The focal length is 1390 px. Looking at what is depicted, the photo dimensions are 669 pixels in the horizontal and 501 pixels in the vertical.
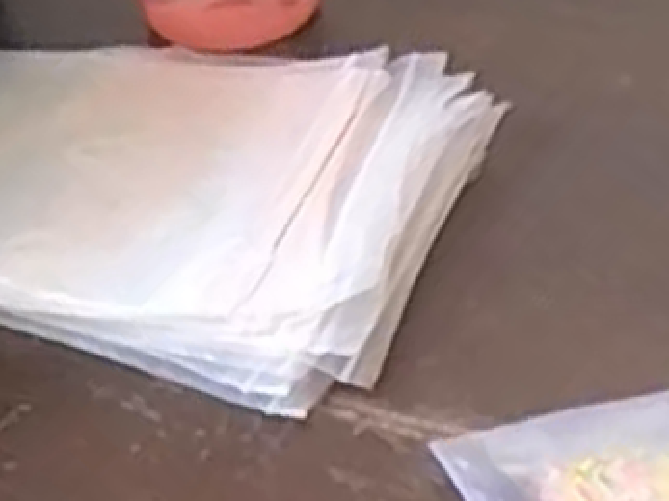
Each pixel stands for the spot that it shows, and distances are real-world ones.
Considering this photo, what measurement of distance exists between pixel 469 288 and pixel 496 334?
0.02m

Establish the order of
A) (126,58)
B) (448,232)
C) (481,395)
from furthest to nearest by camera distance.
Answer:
(126,58) > (448,232) > (481,395)

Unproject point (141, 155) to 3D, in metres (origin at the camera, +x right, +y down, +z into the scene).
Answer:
(-0.067, -0.033, 0.482)

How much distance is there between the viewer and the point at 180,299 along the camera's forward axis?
42.9cm

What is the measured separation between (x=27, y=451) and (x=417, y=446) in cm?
11.1

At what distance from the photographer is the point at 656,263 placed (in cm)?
45.3

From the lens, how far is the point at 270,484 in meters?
0.39

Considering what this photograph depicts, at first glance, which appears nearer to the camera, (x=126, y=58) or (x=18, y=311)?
(x=18, y=311)

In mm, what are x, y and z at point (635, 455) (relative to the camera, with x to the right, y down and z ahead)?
(75, 52, 367)

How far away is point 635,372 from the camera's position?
1.375 ft

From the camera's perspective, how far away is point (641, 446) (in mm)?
370

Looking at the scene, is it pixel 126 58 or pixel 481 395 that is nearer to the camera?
pixel 481 395

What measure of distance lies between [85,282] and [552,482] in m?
0.16

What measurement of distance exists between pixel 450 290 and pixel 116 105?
0.486 ft

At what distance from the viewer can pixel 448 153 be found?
18.51 inches

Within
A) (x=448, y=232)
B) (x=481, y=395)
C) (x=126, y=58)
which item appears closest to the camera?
(x=481, y=395)

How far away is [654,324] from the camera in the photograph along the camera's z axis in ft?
1.43

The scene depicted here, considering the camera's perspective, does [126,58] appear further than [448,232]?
Yes

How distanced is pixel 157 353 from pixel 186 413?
0.87 inches

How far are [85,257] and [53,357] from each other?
1.59 inches

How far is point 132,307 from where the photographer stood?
1.417 feet

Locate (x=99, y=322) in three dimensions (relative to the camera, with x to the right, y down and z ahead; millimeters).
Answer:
(-73, 23, 431)

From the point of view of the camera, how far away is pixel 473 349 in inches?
16.74
